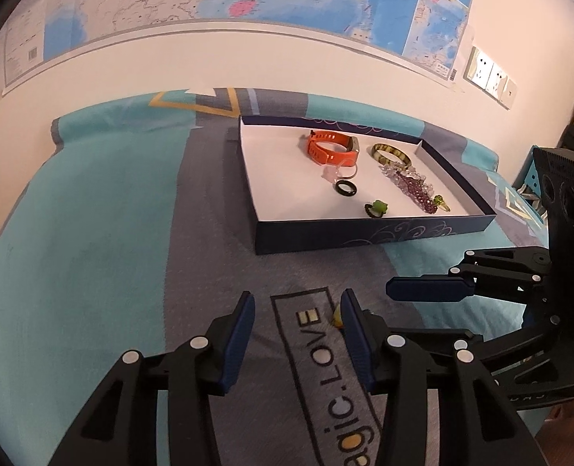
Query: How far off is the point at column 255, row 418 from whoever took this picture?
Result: approx. 9.2 cm
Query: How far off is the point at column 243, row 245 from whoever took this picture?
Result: approx. 16.9 cm
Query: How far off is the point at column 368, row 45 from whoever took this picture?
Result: approx. 28.5 cm
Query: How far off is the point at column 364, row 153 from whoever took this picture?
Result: approx. 30.0 cm
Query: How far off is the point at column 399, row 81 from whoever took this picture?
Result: approx. 33.8 cm
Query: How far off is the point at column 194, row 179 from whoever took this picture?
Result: approx. 21.0 cm
